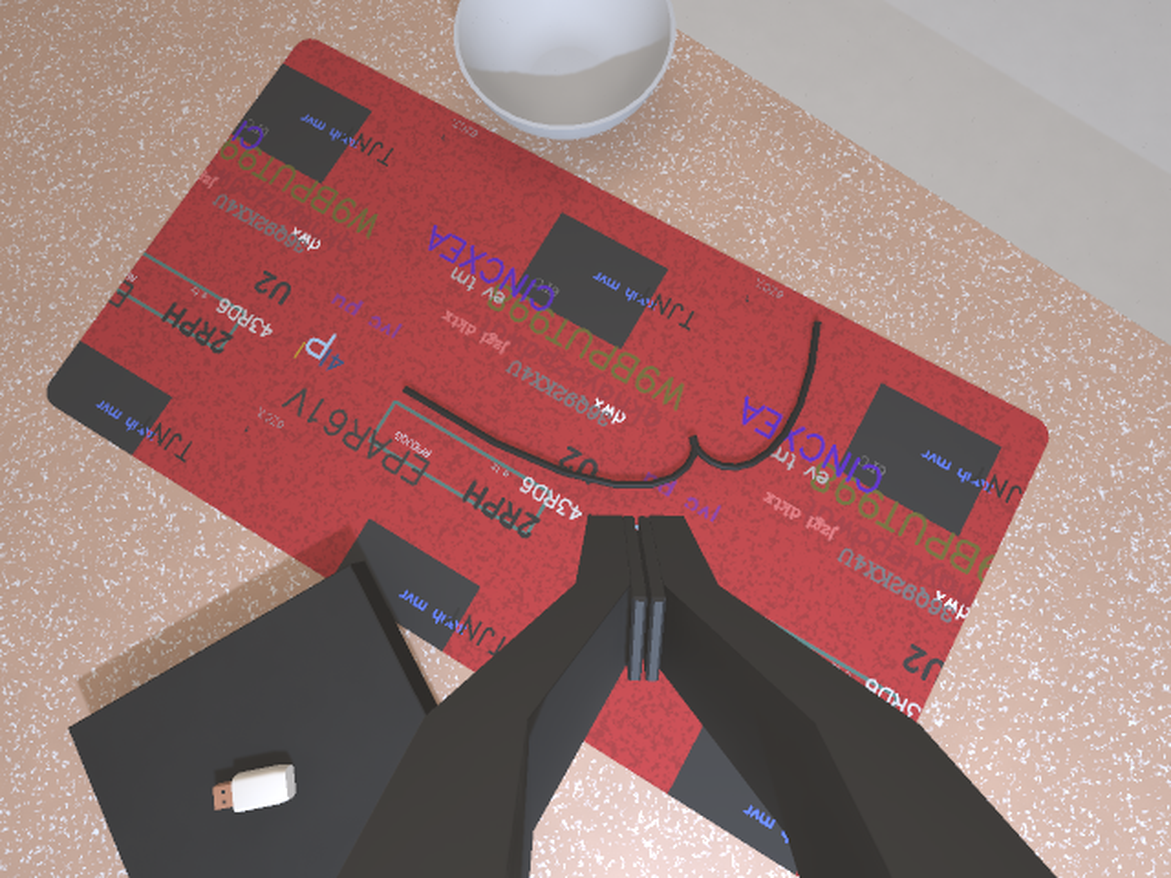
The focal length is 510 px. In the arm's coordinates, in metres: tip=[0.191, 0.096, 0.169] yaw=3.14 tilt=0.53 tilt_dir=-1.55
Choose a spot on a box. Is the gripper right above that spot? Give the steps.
Box: pixel (257, 712)
Spot straight below the gripper: (607, 522)
Offset right in the image ≈ -0.205 m
Offset up in the image ≈ -0.110 m
Image right, in the arm's axes = (cos(yaw), sin(yaw)) = (cos(3.14), sin(3.14)) = (-1.000, 0.002)
Image up, in the arm's axes = (-sin(yaw), cos(yaw)) = (-0.002, -1.000)
Move = offset right * image right + offset up * image up = -0.205 * (-1.000, 0.002) + (-0.110) * (-0.002, -1.000) = (0.205, 0.110) m
Target = tip + move = (0.191, 0.096) + (0.205, 0.110) = (0.396, 0.206) m
Length of the move = sqrt(0.205^2 + 0.110^2) = 0.233 m
Lined up (within 0.02 m)? 0.233 >= 0.02, so no
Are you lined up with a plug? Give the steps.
Plug: pixel (257, 789)
Spot straight below the gripper: (607, 522)
Offset right in the image ≈ -0.196 m
Offset up in the image ≈ -0.147 m
Image right, in the arm's axes = (cos(yaw), sin(yaw)) = (cos(3.14), sin(3.14)) = (-1.000, 0.002)
Image up, in the arm's axes = (-sin(yaw), cos(yaw)) = (-0.002, -1.000)
Move = offset right * image right + offset up * image up = -0.196 * (-1.000, 0.002) + (-0.147) * (-0.002, -1.000) = (0.196, 0.147) m
Target = tip + move = (0.191, 0.096) + (0.196, 0.147) = (0.387, 0.243) m
Length of the move = sqrt(0.196^2 + 0.147^2) = 0.245 m
Lined up (within 0.02 m)? 0.245 >= 0.02, so no
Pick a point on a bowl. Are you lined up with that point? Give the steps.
Bowl: pixel (564, 59)
Spot straight below the gripper: (607, 522)
Offset right in the image ≈ -0.034 m
Offset up in the image ≈ 0.335 m
Image right, in the arm's axes = (cos(yaw), sin(yaw)) = (cos(3.14), sin(3.14)) = (-1.000, 0.002)
Image up, in the arm's axes = (-sin(yaw), cos(yaw)) = (-0.002, -1.000)
Move = offset right * image right + offset up * image up = -0.034 * (-1.000, 0.002) + 0.335 * (-0.002, -1.000) = (0.033, -0.335) m
Target = tip + move = (0.191, 0.096) + (0.033, -0.335) = (0.224, -0.239) m
Length of the move = sqrt(0.033^2 + (-0.335)^2) = 0.337 m
Lined up (within 0.02 m)? 0.337 >= 0.02, so no
